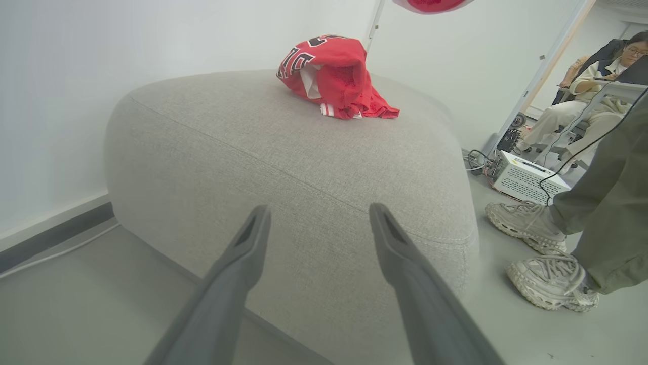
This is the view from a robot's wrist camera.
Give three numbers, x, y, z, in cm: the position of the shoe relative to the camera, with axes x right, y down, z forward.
(74.0, 10.3, 90.4)
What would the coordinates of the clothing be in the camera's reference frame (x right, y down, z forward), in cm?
(-0.4, -16.6, 34.1)
